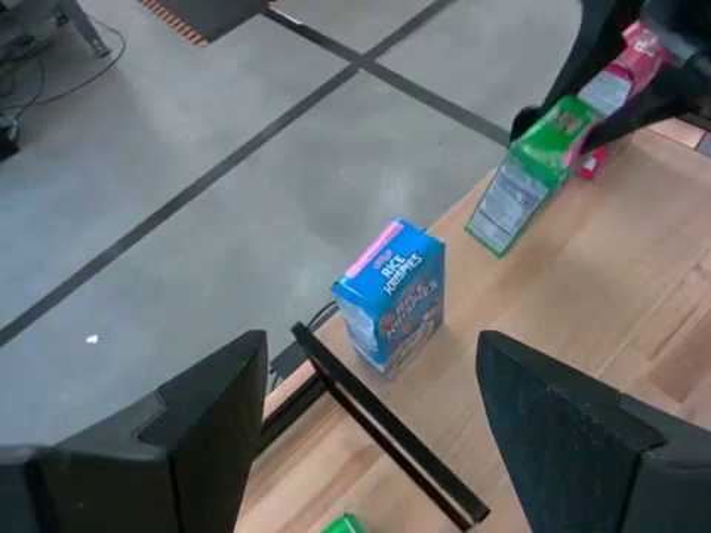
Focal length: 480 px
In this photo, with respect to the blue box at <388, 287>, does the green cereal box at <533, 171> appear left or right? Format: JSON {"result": "right"}
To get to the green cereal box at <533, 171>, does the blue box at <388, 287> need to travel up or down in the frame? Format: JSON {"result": "up"}
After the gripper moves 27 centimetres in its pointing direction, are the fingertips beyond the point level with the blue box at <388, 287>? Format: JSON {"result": true}
